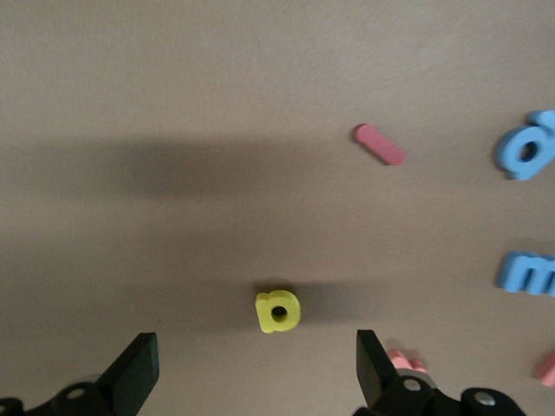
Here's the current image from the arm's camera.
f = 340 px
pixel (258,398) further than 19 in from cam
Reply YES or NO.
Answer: NO
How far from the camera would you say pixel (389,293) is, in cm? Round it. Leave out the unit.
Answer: 21
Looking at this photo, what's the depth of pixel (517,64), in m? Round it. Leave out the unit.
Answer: 0.17
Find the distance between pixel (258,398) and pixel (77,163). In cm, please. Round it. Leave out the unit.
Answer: 19
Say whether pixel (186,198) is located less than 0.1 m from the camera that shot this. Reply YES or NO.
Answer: NO
